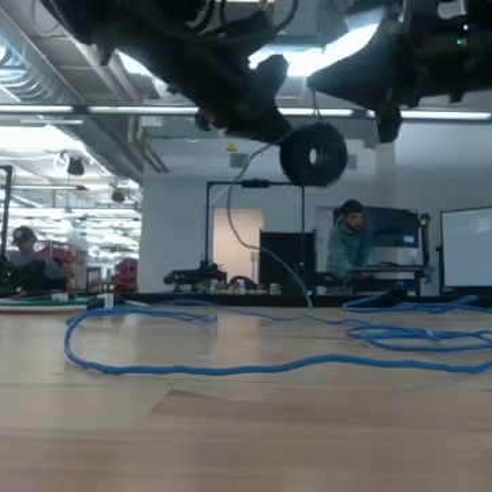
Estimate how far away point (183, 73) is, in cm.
41.5
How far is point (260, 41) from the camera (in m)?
0.437
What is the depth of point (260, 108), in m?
0.377
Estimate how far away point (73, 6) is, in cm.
38.6
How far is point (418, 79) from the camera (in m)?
0.404
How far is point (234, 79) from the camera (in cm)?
43.0
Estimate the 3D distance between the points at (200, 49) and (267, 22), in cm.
7.6
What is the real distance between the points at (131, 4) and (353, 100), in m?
0.220
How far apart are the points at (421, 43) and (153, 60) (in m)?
0.233
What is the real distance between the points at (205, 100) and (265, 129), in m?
0.069
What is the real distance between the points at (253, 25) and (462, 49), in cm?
19.4
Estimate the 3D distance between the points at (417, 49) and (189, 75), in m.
0.202
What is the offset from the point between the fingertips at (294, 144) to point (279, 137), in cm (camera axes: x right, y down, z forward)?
-1.8, -0.3, -2.0
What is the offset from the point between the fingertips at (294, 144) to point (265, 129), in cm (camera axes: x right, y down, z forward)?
-3.2, -0.8, -3.2
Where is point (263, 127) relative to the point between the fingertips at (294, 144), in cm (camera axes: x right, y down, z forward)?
-3.5, -0.9, -3.5
